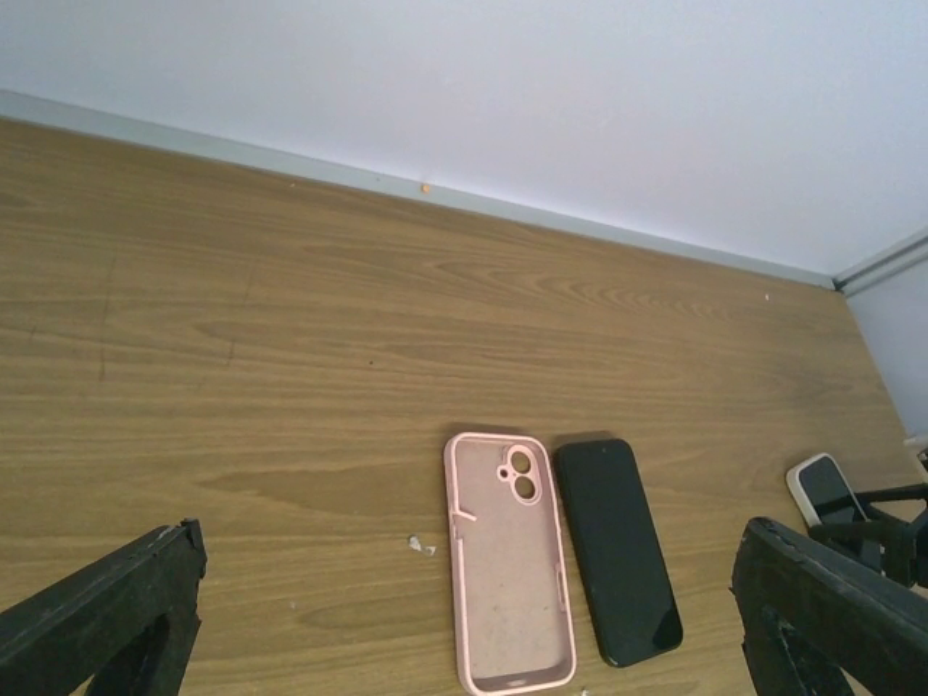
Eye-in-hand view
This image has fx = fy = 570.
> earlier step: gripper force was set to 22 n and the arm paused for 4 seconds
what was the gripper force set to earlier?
22 n
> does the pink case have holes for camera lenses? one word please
yes
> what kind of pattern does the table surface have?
brown wood grain
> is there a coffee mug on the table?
no, there's no mug
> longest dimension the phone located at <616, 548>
14.6 cm, roughly.
